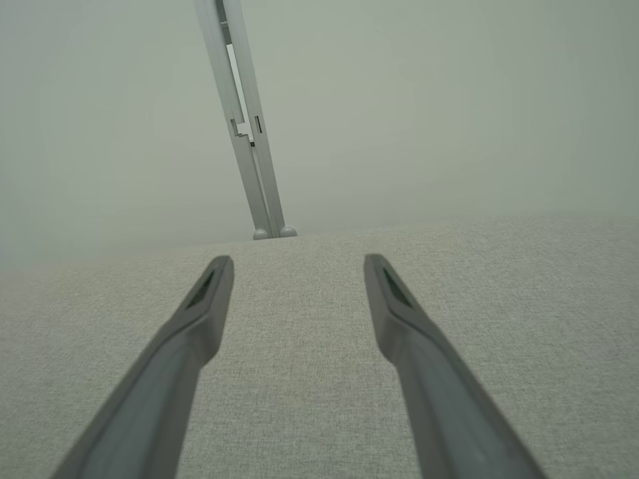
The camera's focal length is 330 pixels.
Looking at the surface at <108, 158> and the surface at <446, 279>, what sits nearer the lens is the surface at <446, 279>.
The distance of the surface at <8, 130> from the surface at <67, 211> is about 0.227 m.
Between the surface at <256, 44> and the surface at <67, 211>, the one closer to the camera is the surface at <256, 44>.
